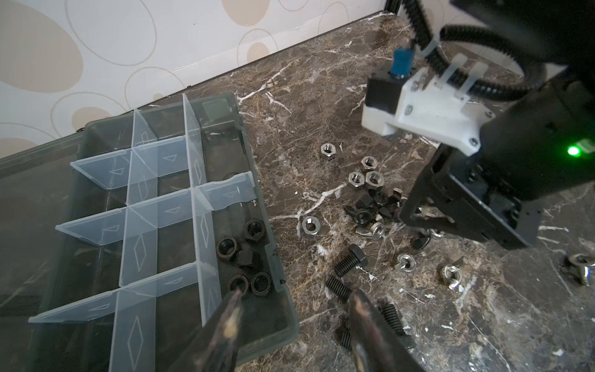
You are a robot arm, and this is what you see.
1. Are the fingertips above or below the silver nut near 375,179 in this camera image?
Below
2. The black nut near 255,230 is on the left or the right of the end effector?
Left
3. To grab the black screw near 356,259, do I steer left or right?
Right
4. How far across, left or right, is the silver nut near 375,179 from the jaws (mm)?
Right 110mm
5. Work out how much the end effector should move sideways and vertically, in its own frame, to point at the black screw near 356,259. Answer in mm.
Right 65mm / down 77mm
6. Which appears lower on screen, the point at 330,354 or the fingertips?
The point at 330,354
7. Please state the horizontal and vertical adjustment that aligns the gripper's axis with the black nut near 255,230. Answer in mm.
Left 46mm / down 65mm
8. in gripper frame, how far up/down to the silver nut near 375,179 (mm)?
Down 35mm
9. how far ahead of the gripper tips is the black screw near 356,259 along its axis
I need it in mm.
100mm
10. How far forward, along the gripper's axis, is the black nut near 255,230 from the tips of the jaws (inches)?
5.1in
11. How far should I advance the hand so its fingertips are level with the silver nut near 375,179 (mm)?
196mm
